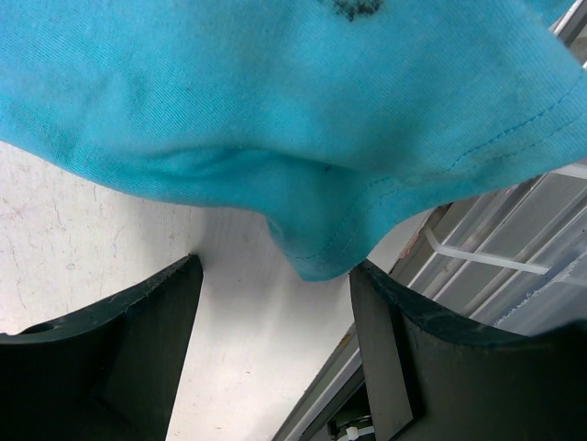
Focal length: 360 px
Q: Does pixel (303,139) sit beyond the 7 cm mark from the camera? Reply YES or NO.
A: YES
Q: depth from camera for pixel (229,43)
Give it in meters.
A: It's 0.082 m away.
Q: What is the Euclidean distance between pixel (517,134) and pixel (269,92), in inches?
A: It comes to 2.4 in.
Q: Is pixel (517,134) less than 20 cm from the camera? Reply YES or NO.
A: YES
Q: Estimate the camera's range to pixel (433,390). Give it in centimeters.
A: Pixel (433,390) sits about 6.4 cm away.
